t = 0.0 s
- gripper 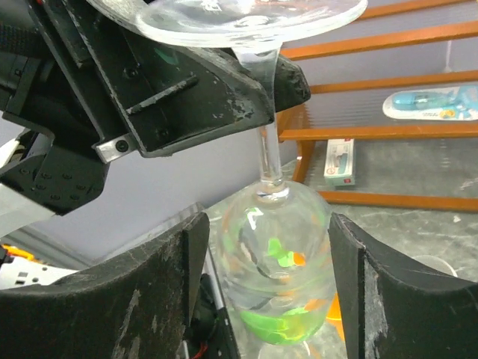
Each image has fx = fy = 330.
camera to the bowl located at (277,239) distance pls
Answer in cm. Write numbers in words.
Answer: fourteen centimetres
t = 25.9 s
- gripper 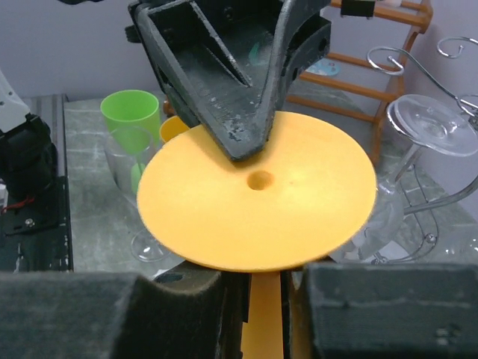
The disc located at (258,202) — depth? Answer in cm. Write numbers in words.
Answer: ten centimetres
